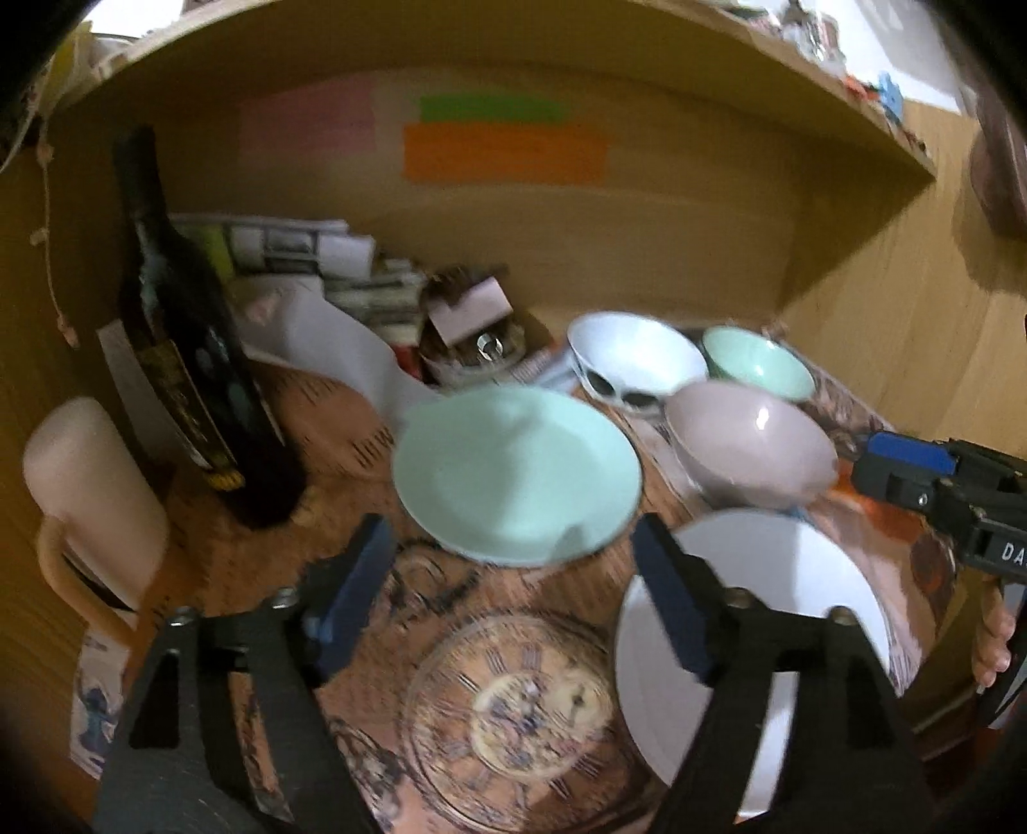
* **breadth of the pale green round china bowl near (518, 476) (centimeters):** 18.2
* **real distance the pale green round china bowl near (518, 476) to the white bowl near (633, 360) (centimeters):** 20.9
* **the white bowl near (633, 360) depth value (centimeters):** 42.2
* **the pale green round china bowl near (518, 476) distance from lens (centimeters):** 29.7
